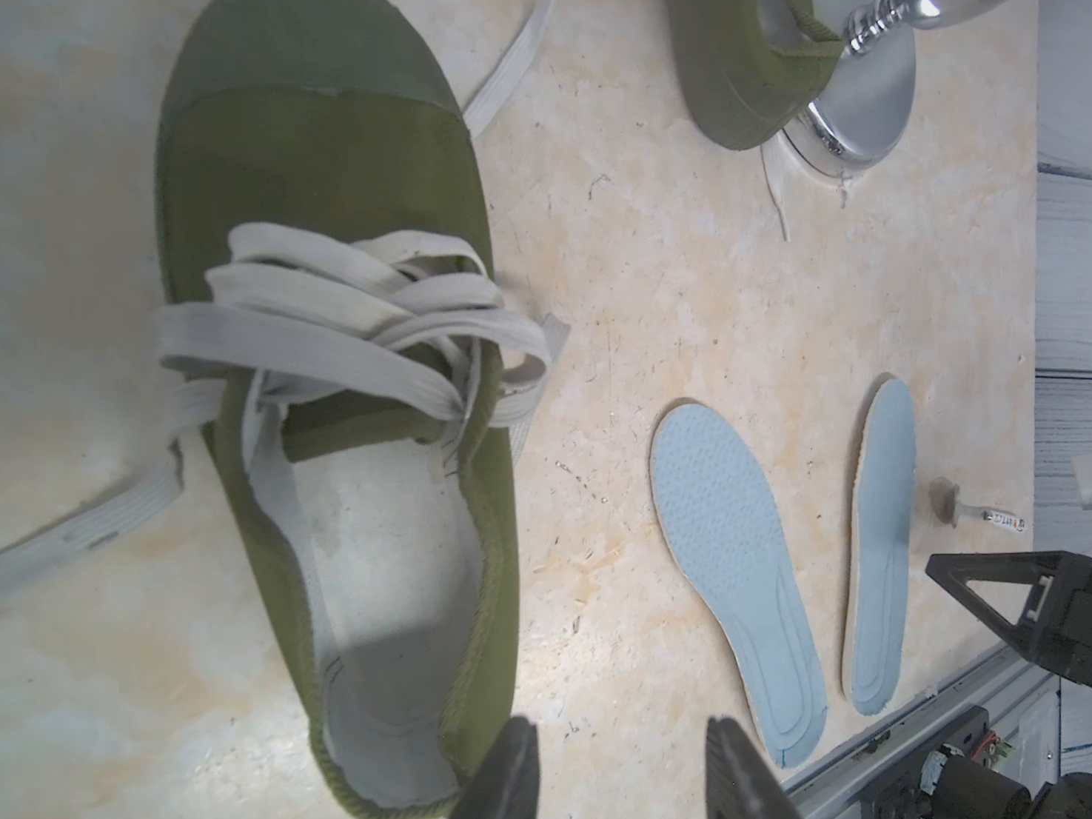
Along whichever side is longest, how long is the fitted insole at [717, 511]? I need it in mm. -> Estimated 246 mm.
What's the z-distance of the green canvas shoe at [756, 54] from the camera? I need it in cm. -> Around 23.9 cm.
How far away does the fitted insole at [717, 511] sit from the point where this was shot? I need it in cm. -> Approximately 29.7 cm.
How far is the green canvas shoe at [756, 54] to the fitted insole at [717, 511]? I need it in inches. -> Estimated: 8.7 in.
